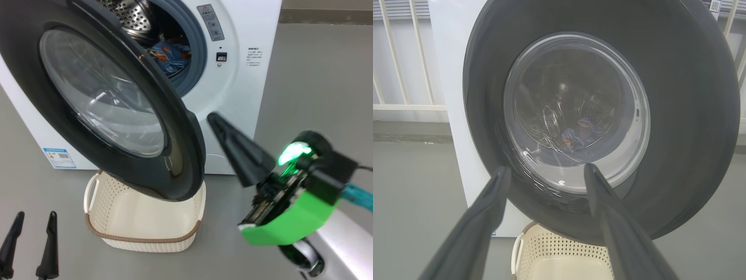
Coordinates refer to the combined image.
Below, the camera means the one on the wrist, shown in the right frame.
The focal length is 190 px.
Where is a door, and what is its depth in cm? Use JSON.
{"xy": [692, 116], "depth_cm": 24.4}
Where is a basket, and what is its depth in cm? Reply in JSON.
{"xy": [552, 252], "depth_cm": 62.2}
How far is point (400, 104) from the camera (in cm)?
142.0
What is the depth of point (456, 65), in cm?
41.9
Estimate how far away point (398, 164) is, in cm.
110.2
